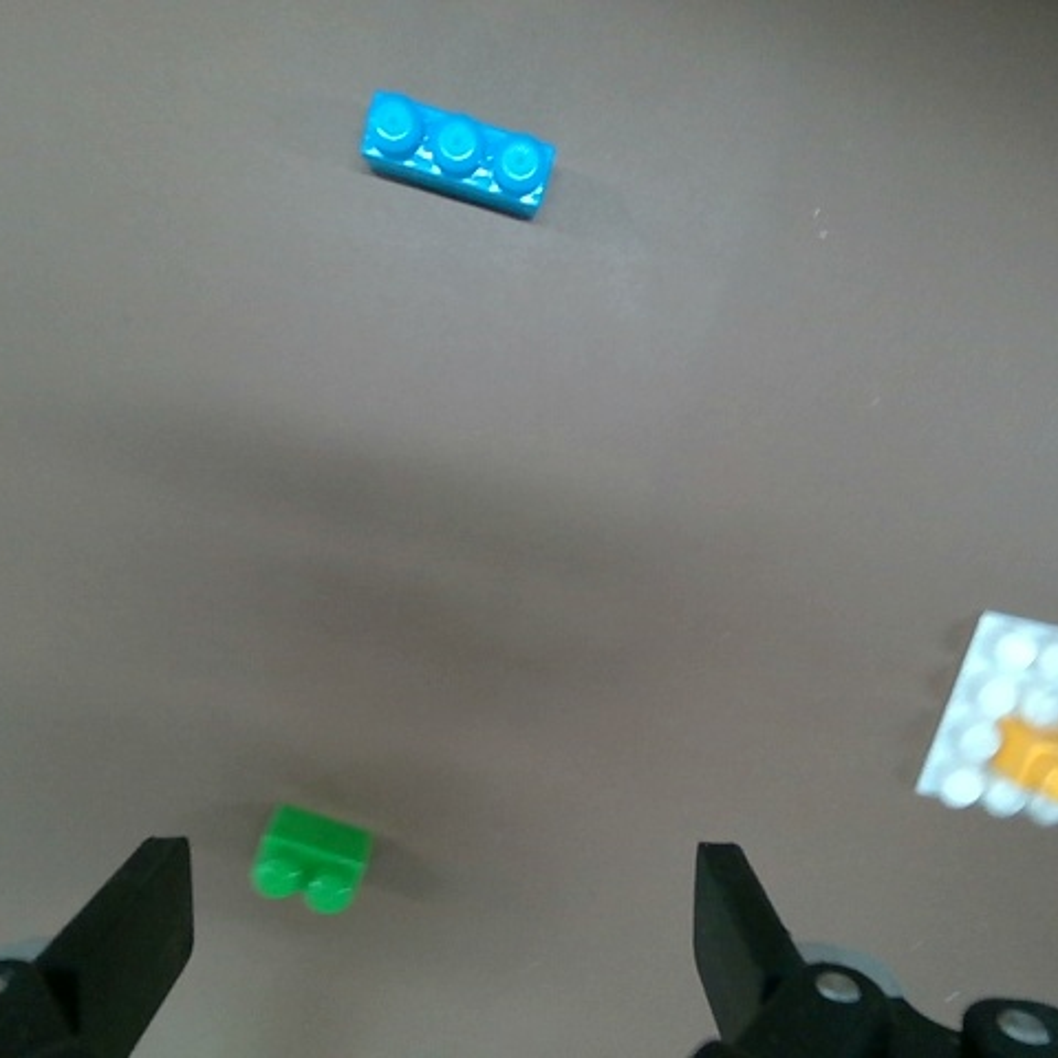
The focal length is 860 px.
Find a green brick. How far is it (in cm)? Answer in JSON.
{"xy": [314, 858], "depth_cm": 51.7}
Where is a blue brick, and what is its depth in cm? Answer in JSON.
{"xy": [441, 153], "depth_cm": 41.5}
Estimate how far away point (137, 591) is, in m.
0.515
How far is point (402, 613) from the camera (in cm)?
52.5
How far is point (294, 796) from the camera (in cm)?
55.2
